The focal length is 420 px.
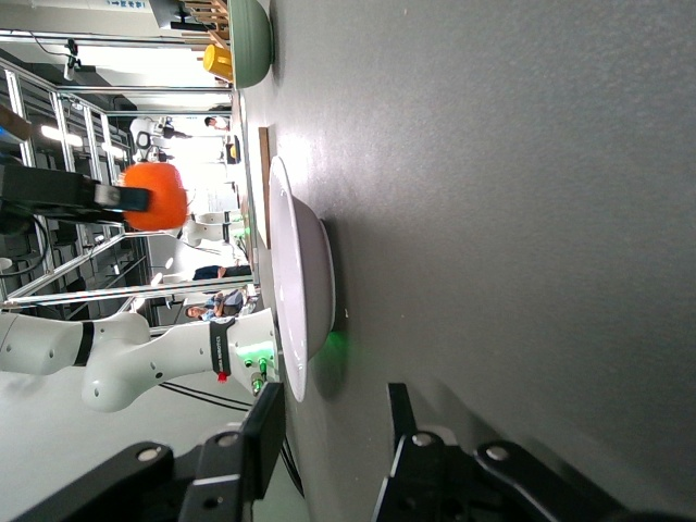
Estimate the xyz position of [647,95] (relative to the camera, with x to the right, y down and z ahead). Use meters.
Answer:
(0.055, -0.031, 0.077)

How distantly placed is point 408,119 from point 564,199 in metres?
0.096

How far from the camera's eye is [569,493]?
0.092 m

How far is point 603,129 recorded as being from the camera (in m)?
0.087

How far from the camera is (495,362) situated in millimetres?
132

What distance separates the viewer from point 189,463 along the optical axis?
0.371 feet

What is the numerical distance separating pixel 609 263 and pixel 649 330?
15mm

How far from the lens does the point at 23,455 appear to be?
2.960 feet

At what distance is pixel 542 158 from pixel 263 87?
735mm

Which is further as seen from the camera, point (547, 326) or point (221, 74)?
point (221, 74)

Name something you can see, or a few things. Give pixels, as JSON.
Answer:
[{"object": "orange", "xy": [156, 196]}]

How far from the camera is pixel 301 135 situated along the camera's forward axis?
428 mm

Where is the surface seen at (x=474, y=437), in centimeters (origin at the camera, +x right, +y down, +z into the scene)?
(4.4, 6.2, 14.8)

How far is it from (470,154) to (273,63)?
550 millimetres

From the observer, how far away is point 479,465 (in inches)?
4.20

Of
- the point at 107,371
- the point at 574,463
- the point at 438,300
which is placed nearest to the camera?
the point at 574,463

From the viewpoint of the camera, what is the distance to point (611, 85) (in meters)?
0.084

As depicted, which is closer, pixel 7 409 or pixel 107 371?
pixel 107 371
